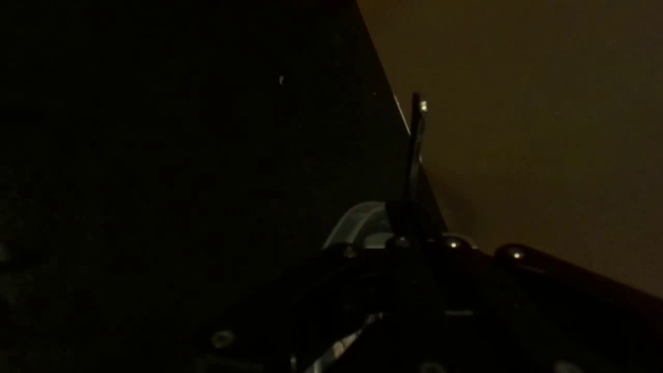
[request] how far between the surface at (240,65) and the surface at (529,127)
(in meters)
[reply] About 0.309 meters apart.
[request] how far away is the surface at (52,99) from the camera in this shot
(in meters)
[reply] I'd say 0.210 meters.
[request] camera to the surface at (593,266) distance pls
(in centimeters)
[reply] Roughly 37.8 centimeters.
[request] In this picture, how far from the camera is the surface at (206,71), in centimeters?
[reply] 30.0 centimeters or so.
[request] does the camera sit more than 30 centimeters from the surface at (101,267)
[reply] nope
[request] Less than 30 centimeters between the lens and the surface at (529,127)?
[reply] nope
